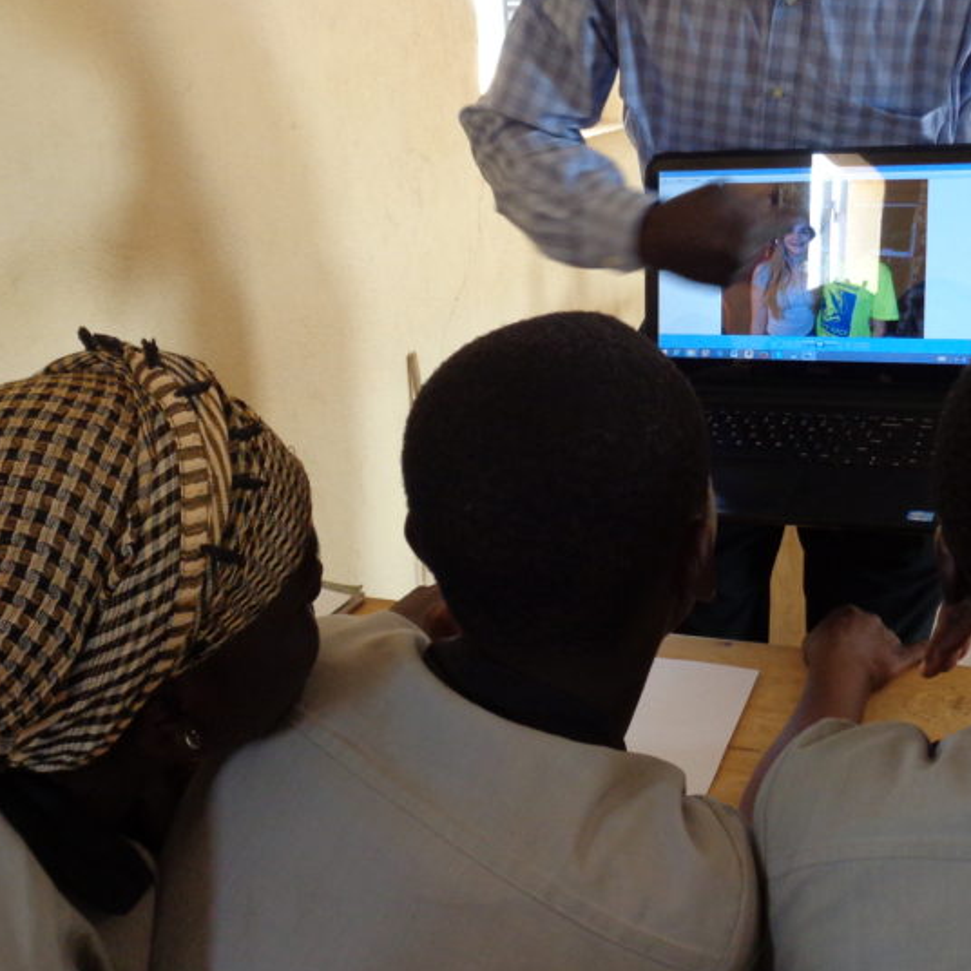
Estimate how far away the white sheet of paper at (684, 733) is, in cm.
107.3
